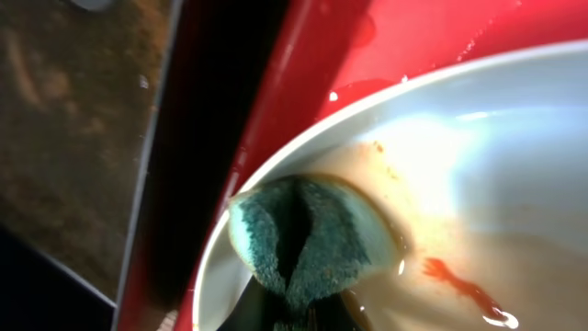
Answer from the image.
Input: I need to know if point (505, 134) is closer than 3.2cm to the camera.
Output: No.
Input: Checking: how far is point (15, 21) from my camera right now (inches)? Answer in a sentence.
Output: The estimated depth of point (15, 21) from the camera is 4.5in.
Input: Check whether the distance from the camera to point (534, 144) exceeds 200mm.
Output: No.
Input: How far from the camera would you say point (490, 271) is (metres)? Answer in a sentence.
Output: From the lens, point (490, 271) is about 0.076m away.
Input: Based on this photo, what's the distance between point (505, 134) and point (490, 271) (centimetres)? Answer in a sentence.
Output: The distance separating point (505, 134) and point (490, 271) is roughly 3.6cm.
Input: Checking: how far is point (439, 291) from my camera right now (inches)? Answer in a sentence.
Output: From the lens, point (439, 291) is about 3.2in away.
